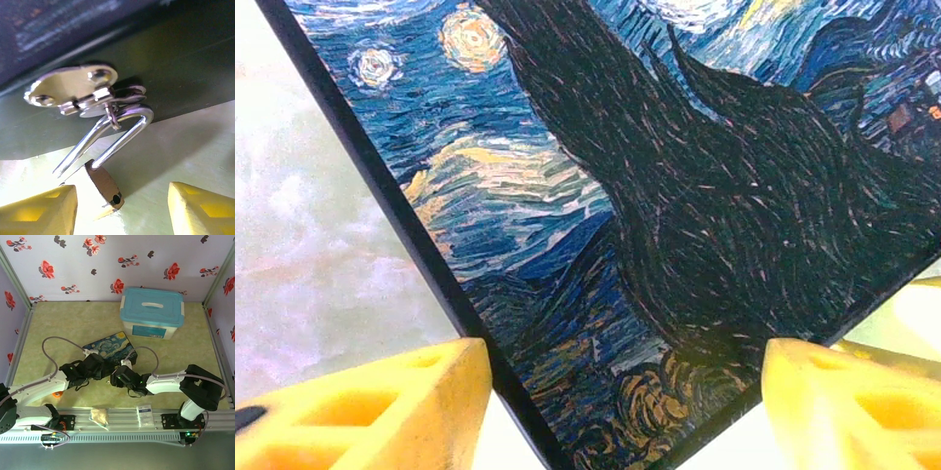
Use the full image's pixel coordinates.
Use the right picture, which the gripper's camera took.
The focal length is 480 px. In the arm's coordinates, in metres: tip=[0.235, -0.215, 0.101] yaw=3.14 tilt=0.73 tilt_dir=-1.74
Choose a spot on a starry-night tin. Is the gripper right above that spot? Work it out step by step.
Starry-night tin: at (692, 160)
Going straight down, the gripper lands at: (622, 330)
Offset right in the picture ≈ 0.015 m
Offset up in the picture ≈ 0.037 m
Picture right, in the arm's axes = (cos(yaw), sin(yaw)) = (cos(3.14), sin(3.14)) = (-1.000, 0.002)
Picture up, in the arm's axes = (-sin(yaw), cos(yaw)) = (-0.002, -1.000)
Move = offset right · picture right + offset up · picture up = 0.015 · (-1.000, 0.002) + 0.037 · (-0.002, -1.000) = (-0.015, -0.037) m
Target = tip + move = (0.235, -0.215) + (-0.015, -0.037) = (0.220, -0.252) m
Distance to move = √((-0.015)² + (-0.037)²) = 0.040 m
Lined up (within 0.02 m)? 0.040 ≥ 0.02, so no
